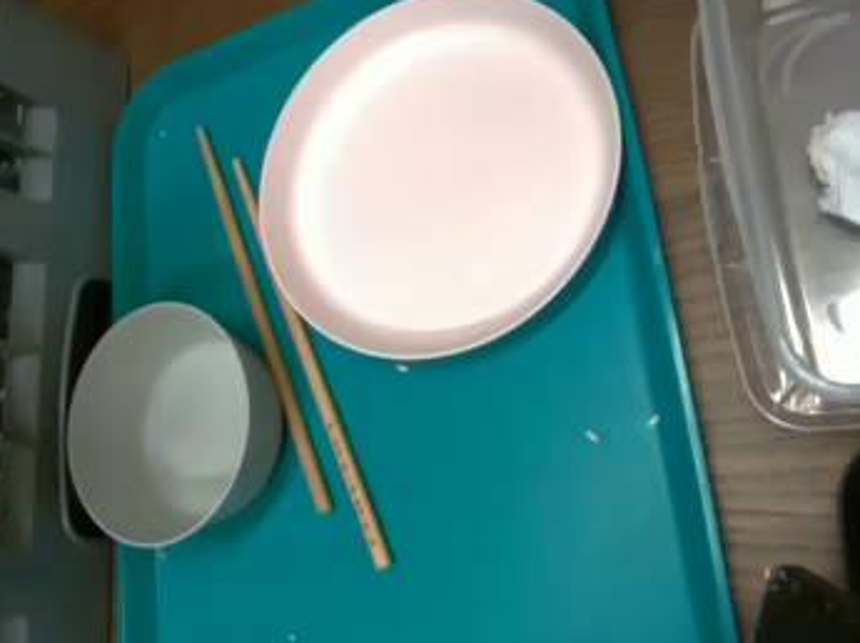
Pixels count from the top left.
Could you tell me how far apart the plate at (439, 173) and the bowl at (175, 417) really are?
Around 7.8 inches.

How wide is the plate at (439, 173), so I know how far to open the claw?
The plate at (439, 173): about 7.3 inches.

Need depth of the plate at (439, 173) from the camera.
Approximately 15.9 inches.

